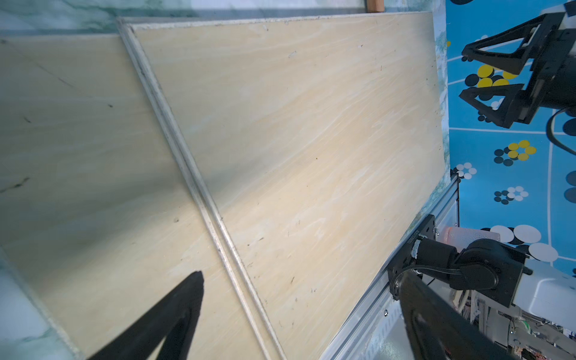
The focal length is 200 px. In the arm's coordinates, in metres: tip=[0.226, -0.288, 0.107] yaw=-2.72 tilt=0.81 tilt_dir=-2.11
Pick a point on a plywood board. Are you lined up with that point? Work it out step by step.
Plywood board: at (304, 105)
Where the gripper would land if it went straight down: (228, 234)
Gap right in the picture ~ 0.074 m
Gap up in the picture ~ 0.103 m
Picture right, in the arm's axes = (cos(yaw), sin(yaw)) = (cos(-2.72), sin(-2.72)) = (-0.912, -0.409)
Picture up, in the arm's axes = (-sin(yaw), cos(yaw)) = (0.409, -0.912)
Move = gap right * picture right + gap up * picture up = 0.074 * (-0.912, -0.409) + 0.103 * (0.409, -0.912) = (-0.025, -0.124) m
Target = tip + move = (0.226, -0.288) + (-0.025, -0.124) = (0.201, -0.412) m
Distance to move = sqrt((-0.025)**2 + (-0.124)**2) = 0.126 m
Lined up (within 0.02 m)? 0.126 >= 0.02, so no
